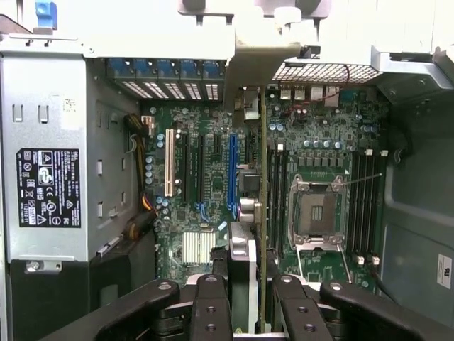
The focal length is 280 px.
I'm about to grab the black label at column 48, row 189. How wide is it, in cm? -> 5.0
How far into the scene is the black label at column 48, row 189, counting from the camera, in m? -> 0.223
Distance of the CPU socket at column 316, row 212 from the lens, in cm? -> 37.6
